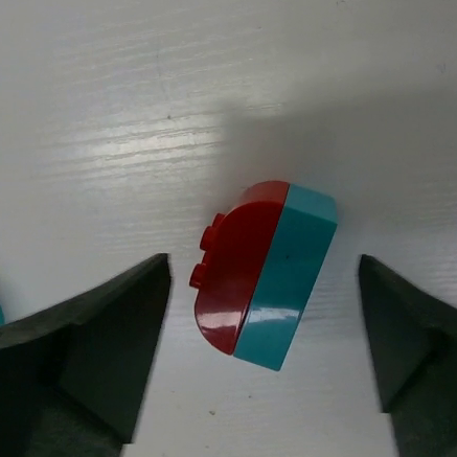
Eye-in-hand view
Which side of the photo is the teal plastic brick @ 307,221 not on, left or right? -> left
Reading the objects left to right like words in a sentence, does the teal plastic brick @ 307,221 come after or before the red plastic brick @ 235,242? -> after
